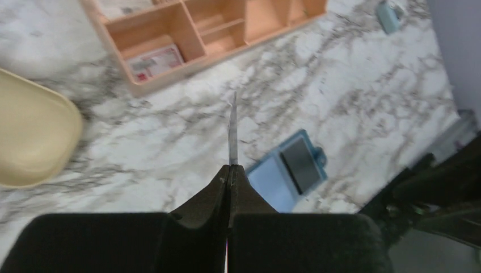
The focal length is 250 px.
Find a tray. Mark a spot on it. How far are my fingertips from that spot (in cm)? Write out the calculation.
Where the fingertips would meet: at (230, 170), depth ≈ 14.9 cm
Tray: at (41, 119), depth ≈ 27.2 cm
Forward = object depth - fingertip depth = 27.2 - 14.9 = 12.3 cm
Right of the fingertips ≈ -21.9 cm
Down from the fingertips ≈ -4.1 cm
Straight-line distance = √(forward² + right² + down²) = √(12.3² + (-21.9)² + (-4.1)²) = 25.5 cm
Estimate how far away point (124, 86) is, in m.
0.313
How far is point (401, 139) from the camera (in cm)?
54.3
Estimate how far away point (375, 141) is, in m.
0.508
